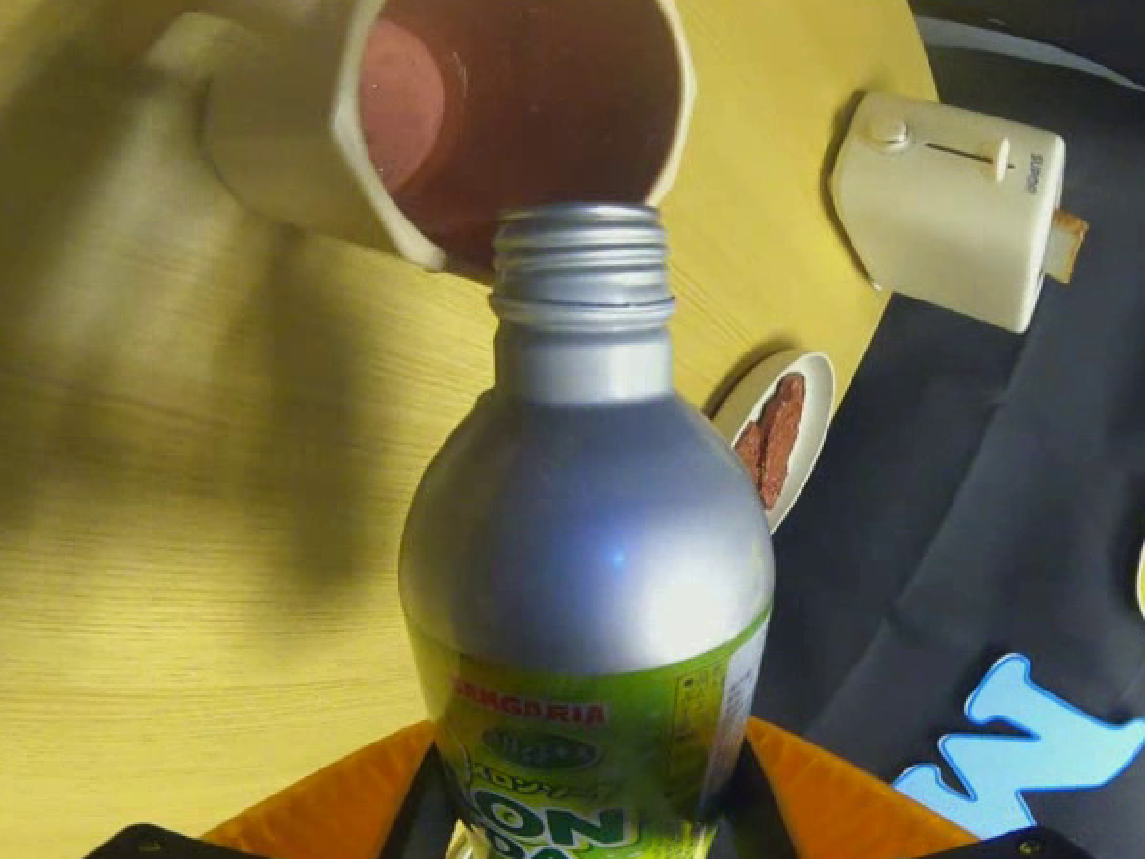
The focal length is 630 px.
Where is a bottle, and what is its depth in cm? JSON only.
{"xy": [587, 542], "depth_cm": 8.2}
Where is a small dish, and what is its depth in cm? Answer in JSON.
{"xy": [818, 378], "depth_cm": 52.8}
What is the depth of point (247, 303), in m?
0.189
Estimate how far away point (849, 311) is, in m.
0.539
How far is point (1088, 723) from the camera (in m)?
0.537
